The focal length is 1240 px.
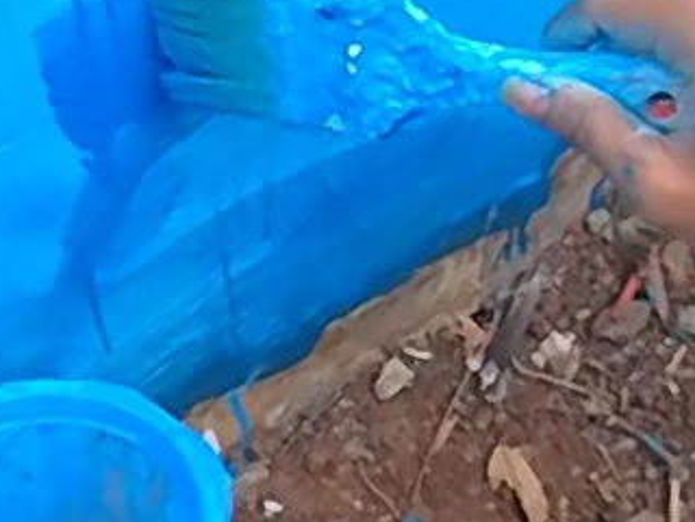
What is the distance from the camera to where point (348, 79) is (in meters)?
0.446

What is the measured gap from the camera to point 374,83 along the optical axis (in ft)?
1.458

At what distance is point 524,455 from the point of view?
0.725 m

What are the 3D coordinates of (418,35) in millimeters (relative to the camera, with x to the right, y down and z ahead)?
(24, -76, 429)

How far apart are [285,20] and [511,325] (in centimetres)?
38.3

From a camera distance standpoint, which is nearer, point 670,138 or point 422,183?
point 670,138

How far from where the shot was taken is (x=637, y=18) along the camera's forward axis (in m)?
0.401

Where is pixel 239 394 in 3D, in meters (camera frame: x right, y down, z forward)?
(-0.059, 0.073, 0.680)

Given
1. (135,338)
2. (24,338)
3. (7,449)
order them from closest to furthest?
(7,449) < (24,338) < (135,338)

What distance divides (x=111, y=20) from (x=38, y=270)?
117mm

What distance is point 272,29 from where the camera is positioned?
1.453 ft

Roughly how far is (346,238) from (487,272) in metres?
0.135

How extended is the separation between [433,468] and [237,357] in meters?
0.146

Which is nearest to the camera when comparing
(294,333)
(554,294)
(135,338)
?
(135,338)

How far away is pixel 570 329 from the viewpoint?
77.0cm

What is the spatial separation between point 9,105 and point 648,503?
1.439 feet

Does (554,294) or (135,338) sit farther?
(554,294)

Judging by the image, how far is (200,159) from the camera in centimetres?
53.8

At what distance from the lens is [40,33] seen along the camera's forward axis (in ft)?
1.424

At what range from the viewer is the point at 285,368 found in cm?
69.2

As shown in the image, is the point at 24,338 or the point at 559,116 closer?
the point at 559,116

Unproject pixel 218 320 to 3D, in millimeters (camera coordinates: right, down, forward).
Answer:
(-65, 30, 626)

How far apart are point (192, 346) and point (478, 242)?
214 millimetres
